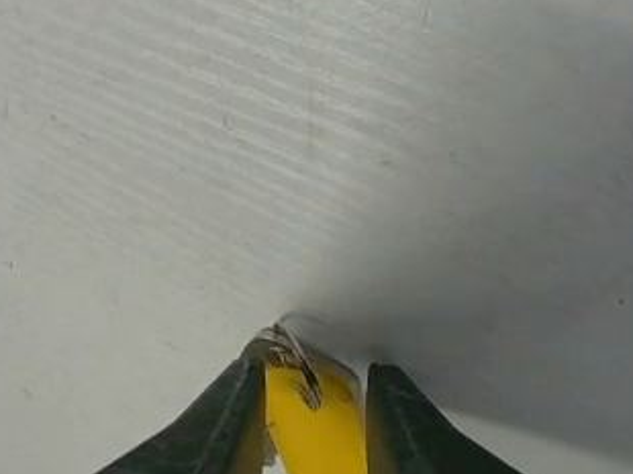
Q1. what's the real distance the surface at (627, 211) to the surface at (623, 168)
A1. 0.007 metres

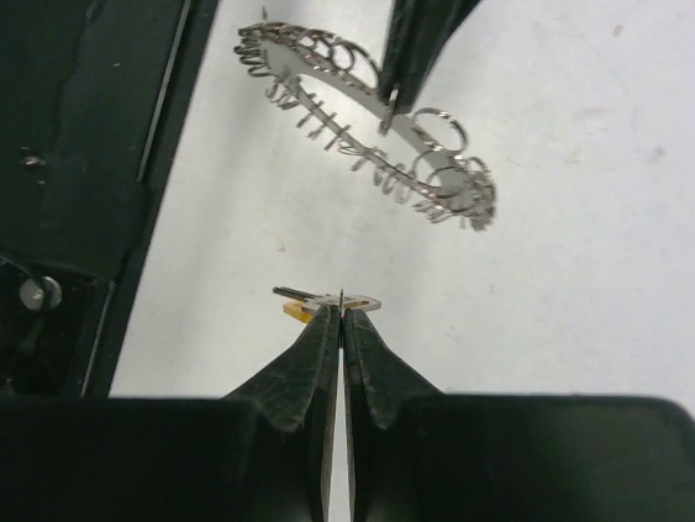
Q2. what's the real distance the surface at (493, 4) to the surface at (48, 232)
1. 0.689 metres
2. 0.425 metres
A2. 2

